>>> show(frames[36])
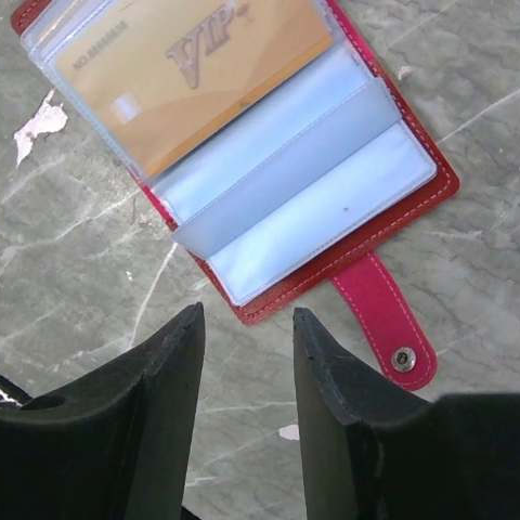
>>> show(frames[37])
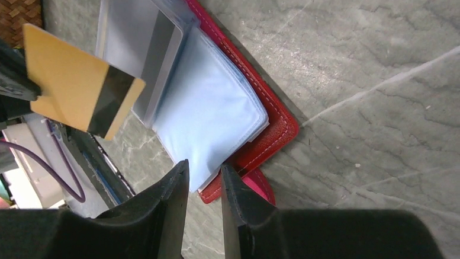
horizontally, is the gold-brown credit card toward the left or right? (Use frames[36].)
left
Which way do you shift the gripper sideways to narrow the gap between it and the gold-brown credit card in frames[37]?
left
